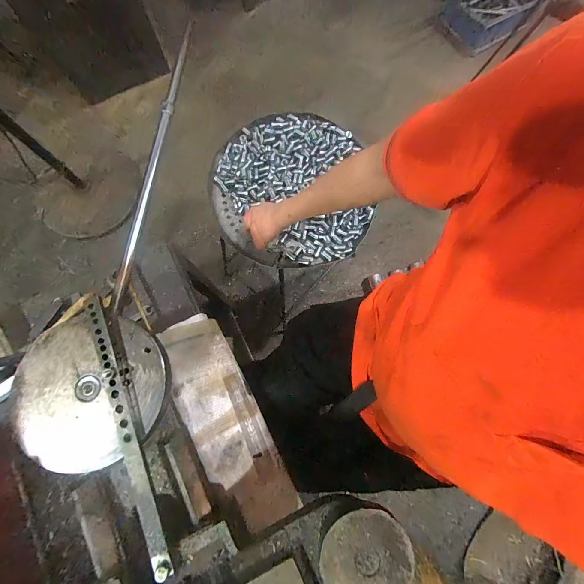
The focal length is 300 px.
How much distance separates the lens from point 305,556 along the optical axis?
34.7cm

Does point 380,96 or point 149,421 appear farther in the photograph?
point 380,96

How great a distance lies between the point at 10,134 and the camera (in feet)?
3.37

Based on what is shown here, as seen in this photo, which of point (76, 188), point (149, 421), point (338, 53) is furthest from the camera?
point (338, 53)

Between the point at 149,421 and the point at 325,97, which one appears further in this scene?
the point at 325,97

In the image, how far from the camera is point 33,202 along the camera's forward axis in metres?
1.17

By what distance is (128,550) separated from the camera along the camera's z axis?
0.37 m

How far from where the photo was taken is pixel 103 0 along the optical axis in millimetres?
1259

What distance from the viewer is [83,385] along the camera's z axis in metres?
0.39

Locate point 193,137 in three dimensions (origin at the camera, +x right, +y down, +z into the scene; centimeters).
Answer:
(-59.7, -93.1, 181.2)

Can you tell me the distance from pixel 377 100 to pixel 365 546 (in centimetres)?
204.3

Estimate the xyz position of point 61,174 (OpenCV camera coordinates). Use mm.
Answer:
(-918, -470, 1197)

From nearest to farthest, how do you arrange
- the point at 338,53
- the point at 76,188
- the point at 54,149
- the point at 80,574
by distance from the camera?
1. the point at 80,574
2. the point at 76,188
3. the point at 54,149
4. the point at 338,53

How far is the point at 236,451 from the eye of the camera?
1.569ft

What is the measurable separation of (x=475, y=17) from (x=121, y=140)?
194.4 cm

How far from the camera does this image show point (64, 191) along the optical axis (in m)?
1.23

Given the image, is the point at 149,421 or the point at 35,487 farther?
the point at 35,487

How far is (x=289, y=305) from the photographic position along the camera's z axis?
1316mm

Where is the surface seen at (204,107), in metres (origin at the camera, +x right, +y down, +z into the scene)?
(-0.492, -1.041, 1.692)

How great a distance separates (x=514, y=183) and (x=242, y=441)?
485mm

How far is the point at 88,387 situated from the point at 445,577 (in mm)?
1400

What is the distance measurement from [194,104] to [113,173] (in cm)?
58.3

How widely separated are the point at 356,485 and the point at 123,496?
37.9 cm
